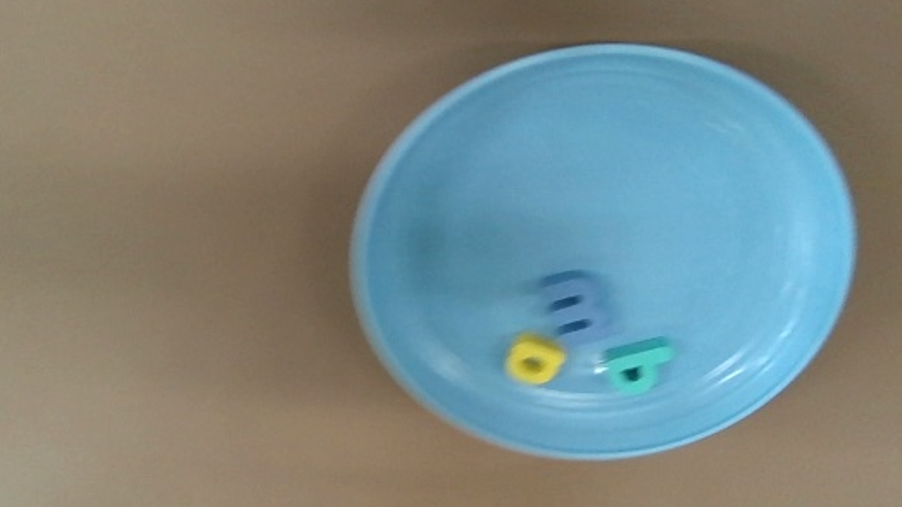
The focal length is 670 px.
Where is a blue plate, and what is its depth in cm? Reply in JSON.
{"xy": [647, 171], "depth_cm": 26.5}
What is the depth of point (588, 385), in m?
0.324
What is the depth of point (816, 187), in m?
0.246
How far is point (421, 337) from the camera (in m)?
0.312
